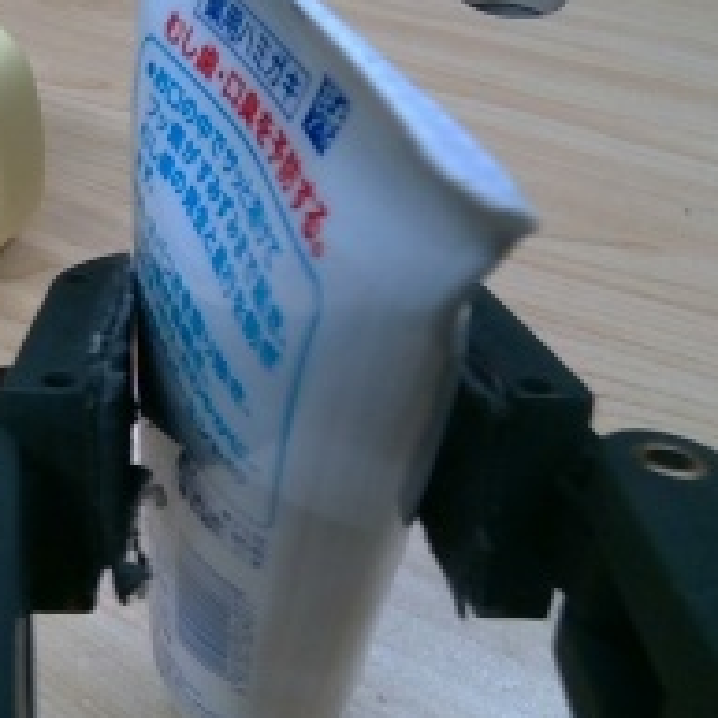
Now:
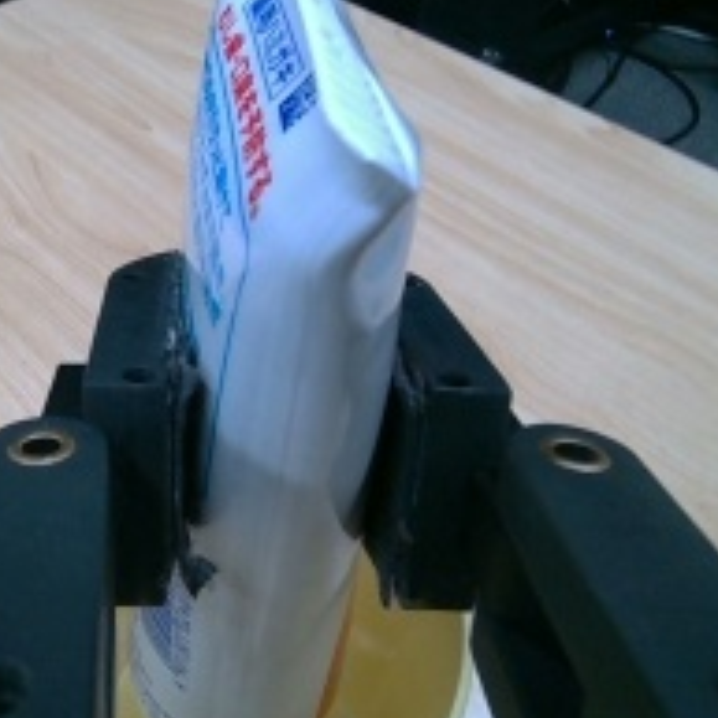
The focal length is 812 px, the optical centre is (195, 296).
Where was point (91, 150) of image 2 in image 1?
out of view
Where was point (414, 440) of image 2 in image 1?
on the gripper
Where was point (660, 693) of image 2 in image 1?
on the gripper
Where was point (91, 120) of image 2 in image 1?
out of view
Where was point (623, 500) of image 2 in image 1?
on the gripper
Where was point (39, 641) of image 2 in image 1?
on the gripper
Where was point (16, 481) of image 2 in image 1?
on the gripper
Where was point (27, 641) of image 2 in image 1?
on the gripper
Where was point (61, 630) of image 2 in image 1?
on the gripper
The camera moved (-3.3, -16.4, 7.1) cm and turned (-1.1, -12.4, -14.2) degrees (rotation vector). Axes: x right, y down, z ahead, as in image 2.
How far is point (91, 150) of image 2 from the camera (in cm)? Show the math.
Same point in image 1: out of view, so can't triangulate
Depth by eye ≈ 40.2 cm
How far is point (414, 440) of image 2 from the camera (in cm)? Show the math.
Same point in image 1: it moves with the camera, so can't triangulate
Depth by eye ≈ 7.7 cm
